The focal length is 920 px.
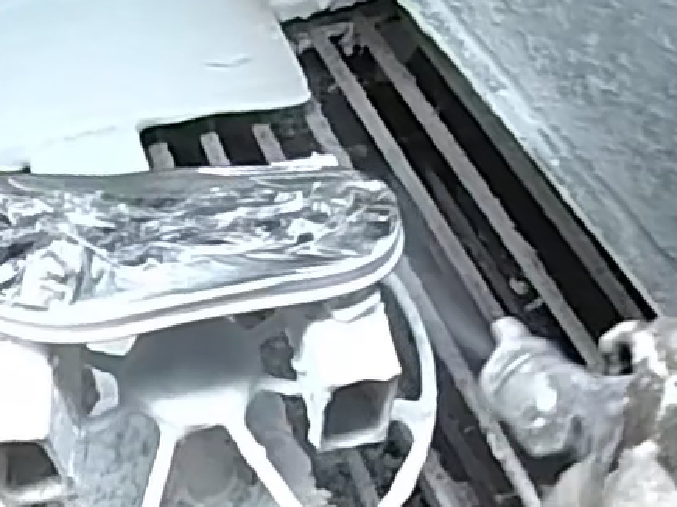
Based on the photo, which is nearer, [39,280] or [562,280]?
[39,280]

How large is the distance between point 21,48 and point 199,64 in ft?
0.70

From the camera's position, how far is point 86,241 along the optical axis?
44.0cm

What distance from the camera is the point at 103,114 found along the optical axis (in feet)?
3.35

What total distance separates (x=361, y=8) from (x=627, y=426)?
106.2 cm

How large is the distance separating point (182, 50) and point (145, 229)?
27.17 inches

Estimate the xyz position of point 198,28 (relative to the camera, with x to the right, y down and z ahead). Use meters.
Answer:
(-0.172, -0.275, 1.119)

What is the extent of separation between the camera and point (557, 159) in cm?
83.4

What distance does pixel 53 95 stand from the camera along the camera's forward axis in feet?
3.40

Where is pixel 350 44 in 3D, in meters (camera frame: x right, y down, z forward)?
(0.017, -0.292, 1.283)

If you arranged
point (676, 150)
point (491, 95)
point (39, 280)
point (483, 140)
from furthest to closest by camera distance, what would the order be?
1. point (483, 140)
2. point (491, 95)
3. point (676, 150)
4. point (39, 280)

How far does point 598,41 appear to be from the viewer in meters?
0.76

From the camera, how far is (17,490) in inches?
18.83

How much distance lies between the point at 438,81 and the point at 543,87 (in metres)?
0.37

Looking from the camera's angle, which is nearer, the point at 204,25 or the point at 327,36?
the point at 204,25

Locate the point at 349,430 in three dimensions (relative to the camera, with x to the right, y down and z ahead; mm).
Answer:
(6, 100, 520)

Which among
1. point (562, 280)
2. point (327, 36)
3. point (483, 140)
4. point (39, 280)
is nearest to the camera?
point (39, 280)

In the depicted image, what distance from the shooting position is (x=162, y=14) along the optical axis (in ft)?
3.68

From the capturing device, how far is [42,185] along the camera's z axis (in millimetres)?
459

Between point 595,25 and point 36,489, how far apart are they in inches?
21.96

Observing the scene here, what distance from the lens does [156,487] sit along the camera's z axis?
494mm

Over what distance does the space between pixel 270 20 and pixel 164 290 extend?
0.79 m

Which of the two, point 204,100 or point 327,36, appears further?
point 327,36
